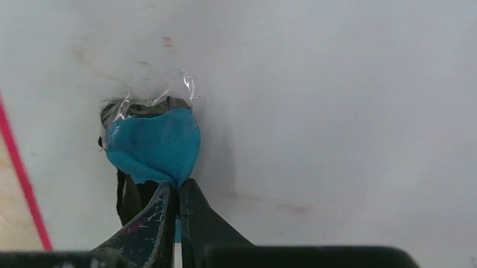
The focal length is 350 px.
(1) How much is the width of the blue cloth located at (154,143)? In mm, please. Roughly is fine.
Solution: ~34 mm.
(2) At what distance from the camera does the blue cloth located at (154,143) appear? In mm, please. Roughly is fine.
Solution: ~128 mm.
